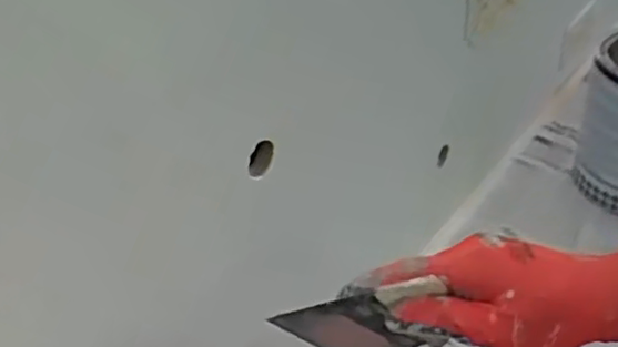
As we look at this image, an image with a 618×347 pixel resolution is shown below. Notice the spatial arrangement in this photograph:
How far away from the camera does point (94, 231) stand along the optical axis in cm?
50.7

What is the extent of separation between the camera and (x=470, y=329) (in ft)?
1.49

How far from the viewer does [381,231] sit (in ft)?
4.05

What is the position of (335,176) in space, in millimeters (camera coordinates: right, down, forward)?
(39, 5, 1106)

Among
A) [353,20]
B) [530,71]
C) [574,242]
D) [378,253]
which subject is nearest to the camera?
[353,20]

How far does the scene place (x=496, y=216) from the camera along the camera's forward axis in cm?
101.8

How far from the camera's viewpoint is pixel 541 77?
1.15m

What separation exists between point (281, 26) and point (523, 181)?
0.49 metres

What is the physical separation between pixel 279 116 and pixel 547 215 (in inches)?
15.23

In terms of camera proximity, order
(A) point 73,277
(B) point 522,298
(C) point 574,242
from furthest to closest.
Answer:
(C) point 574,242 → (A) point 73,277 → (B) point 522,298

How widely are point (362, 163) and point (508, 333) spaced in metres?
0.66

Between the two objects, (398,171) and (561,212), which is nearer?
(561,212)

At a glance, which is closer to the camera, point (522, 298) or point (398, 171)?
point (522, 298)

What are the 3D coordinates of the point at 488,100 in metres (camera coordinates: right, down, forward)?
(0.260, -0.106, 1.086)

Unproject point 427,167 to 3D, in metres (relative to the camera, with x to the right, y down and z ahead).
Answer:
(0.182, -0.009, 1.157)

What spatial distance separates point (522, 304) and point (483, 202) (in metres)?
0.61

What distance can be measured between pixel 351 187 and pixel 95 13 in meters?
0.70

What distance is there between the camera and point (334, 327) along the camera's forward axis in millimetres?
489

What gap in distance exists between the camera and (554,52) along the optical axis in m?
1.15

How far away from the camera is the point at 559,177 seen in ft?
3.52

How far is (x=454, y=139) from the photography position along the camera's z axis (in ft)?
3.68

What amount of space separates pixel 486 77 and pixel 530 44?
0.253ft

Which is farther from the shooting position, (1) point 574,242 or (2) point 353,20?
(1) point 574,242
